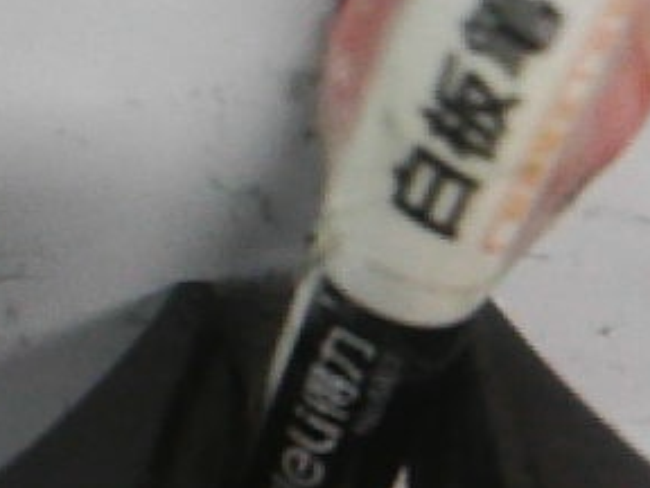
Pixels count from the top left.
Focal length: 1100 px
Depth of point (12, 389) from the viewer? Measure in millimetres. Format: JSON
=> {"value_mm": 130}
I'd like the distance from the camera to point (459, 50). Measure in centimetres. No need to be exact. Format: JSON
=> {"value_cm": 8}
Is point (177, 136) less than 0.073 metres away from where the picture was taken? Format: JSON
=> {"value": false}
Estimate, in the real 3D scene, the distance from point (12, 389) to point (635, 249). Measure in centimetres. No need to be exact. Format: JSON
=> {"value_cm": 7}
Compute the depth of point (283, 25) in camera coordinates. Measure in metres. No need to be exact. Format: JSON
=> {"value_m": 0.10}
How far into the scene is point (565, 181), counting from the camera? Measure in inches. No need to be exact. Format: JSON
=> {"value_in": 4}
